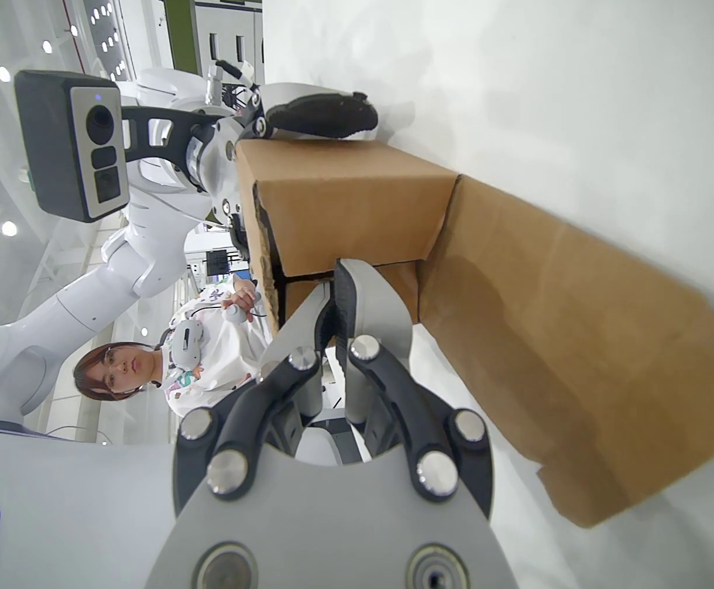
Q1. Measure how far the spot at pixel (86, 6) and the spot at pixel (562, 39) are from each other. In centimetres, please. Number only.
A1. 724.4

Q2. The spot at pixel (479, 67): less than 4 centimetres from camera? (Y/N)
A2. N

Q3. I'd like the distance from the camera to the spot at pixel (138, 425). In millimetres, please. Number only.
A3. 4125

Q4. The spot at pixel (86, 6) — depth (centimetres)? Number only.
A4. 347.8

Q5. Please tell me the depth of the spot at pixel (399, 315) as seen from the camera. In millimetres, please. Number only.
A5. 95

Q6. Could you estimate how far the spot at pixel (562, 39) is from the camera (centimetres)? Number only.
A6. 6.2

